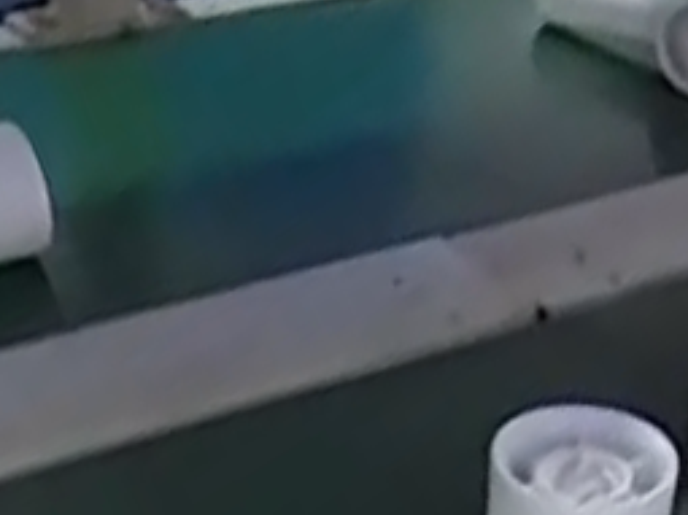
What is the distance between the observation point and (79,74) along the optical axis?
106.4 cm

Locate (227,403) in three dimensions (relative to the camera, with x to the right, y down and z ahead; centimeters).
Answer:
(-4.4, 5.5, 68.4)

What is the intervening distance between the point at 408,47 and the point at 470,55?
0.040m

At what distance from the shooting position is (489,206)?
3.643 feet

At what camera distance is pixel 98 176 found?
1.078 meters

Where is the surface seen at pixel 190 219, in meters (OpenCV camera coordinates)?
(-0.092, -0.022, 1.104)

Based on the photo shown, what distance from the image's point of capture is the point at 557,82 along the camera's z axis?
107.6 centimetres

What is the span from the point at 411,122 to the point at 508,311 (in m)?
0.405

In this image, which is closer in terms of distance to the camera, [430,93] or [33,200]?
[33,200]

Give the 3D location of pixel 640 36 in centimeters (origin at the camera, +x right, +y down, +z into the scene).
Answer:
(16.7, -12.5, 100.5)

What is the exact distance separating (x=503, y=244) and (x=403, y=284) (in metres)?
0.049

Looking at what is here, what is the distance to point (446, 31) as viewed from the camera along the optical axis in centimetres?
110.9

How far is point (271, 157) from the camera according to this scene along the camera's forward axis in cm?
111.8

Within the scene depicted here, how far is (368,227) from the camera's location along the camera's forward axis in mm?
1143

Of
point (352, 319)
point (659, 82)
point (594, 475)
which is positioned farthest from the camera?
point (659, 82)

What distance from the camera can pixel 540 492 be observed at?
540 millimetres

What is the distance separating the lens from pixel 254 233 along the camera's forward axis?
1125mm

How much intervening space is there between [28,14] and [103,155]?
0.319 feet

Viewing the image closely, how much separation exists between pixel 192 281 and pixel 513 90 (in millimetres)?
228

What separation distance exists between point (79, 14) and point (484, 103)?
0.245m

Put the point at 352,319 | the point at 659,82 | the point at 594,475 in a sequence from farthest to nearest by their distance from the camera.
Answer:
the point at 659,82 > the point at 352,319 > the point at 594,475

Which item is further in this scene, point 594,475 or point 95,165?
point 95,165

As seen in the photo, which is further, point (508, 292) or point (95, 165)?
point (95, 165)
